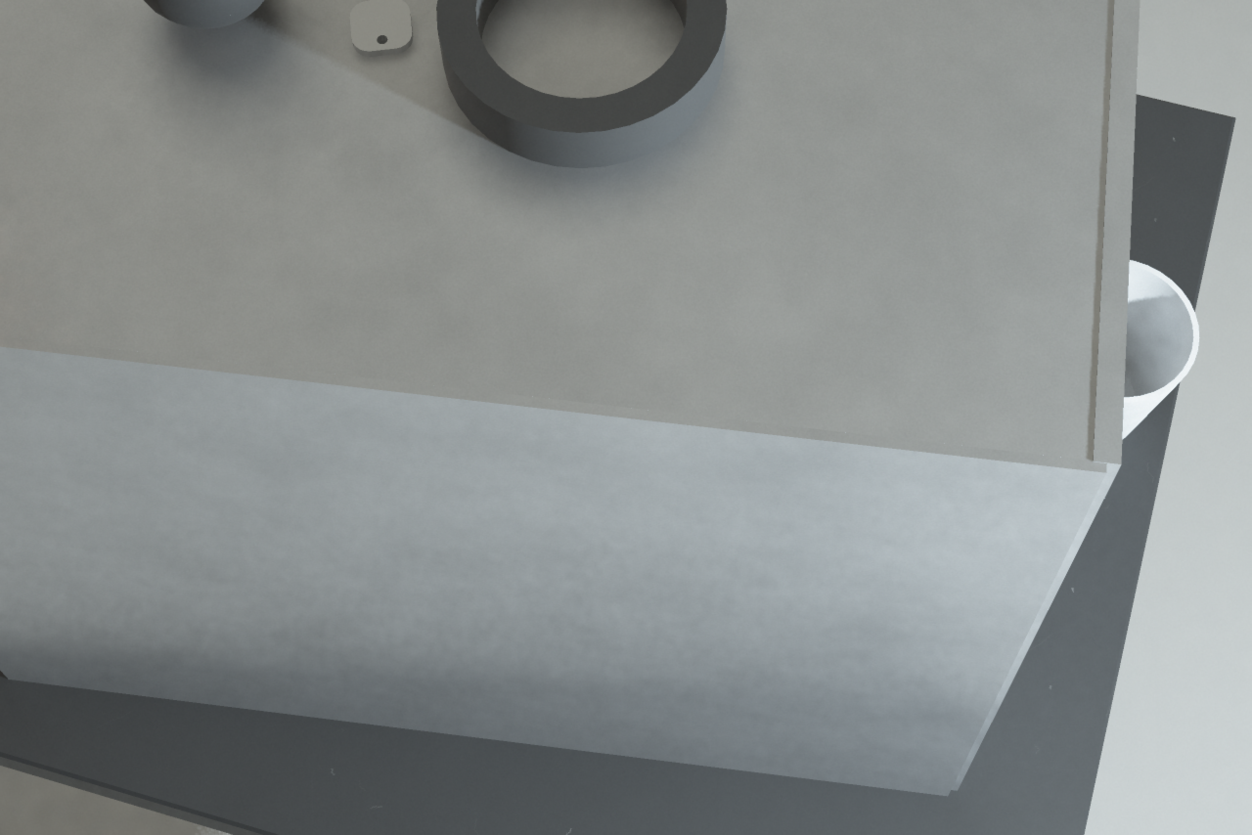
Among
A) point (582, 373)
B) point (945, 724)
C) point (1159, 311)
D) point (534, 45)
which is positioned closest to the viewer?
point (582, 373)

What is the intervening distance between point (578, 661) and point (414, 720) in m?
0.162

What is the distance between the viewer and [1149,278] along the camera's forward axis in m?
1.145

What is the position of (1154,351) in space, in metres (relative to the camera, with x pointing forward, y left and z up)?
(1.176, -0.288, 0.036)

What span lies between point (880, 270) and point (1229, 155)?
1.466 metres

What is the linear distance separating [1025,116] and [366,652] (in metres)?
0.422

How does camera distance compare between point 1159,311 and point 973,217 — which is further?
point 1159,311

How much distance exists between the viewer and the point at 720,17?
2.535 ft

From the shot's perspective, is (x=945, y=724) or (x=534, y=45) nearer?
(x=534, y=45)

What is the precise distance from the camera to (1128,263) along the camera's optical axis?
756 mm

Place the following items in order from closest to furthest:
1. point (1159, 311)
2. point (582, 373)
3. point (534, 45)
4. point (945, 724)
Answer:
point (582, 373) < point (534, 45) < point (945, 724) < point (1159, 311)

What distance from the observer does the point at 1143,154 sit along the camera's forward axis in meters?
1.275

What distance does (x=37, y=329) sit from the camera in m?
0.752

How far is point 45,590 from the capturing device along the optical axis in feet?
3.276

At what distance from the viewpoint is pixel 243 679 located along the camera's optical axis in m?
1.092

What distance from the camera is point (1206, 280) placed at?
6.768 ft

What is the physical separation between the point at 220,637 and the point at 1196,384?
123.3cm

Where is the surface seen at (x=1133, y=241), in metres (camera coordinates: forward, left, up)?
(1.252, -0.294, 0.102)

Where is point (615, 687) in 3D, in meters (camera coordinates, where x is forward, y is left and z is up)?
(1.021, 0.005, -0.128)

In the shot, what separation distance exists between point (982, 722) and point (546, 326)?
356 mm

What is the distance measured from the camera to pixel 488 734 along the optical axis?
1127 millimetres
